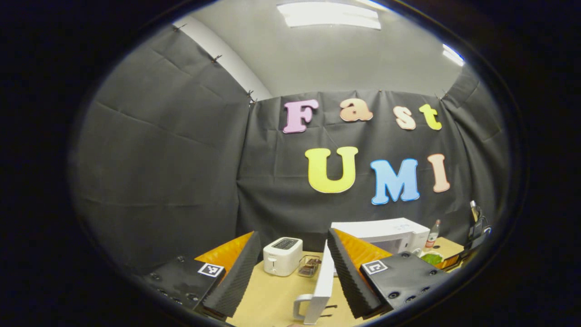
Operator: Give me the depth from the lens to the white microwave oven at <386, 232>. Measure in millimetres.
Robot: Its depth is about 444 mm.
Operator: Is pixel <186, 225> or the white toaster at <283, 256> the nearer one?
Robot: The white toaster at <283, 256> is the nearer one.
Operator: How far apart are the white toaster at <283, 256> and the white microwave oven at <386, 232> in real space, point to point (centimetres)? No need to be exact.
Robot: Around 44 cm.
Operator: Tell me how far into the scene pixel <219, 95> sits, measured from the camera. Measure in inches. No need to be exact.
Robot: I'd estimate 36 in.
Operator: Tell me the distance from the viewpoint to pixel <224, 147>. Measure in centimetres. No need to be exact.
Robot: I'd estimate 95 cm.
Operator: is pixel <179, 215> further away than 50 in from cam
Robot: Nope.
